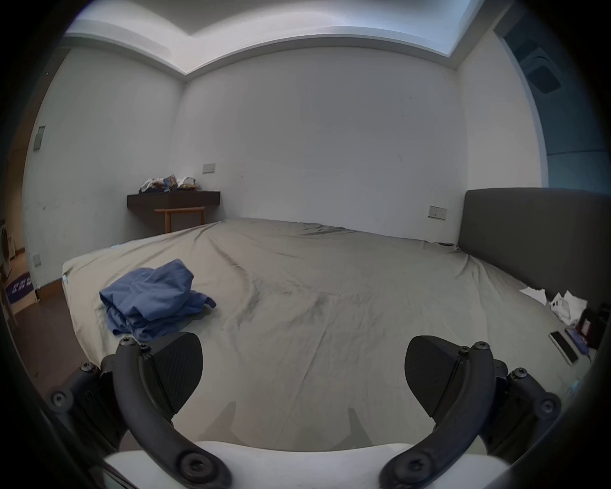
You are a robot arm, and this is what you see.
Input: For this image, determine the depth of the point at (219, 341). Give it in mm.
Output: Maybe 232 mm.
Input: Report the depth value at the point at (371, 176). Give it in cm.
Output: I'd say 132.1 cm.
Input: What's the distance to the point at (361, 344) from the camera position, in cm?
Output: The camera is 25.6 cm from the point at (361, 344).
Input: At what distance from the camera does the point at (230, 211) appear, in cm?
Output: It's 166.6 cm away.
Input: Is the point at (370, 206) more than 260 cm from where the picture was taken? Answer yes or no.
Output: No
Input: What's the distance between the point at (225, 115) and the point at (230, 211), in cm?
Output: That's roughly 104.7 cm.
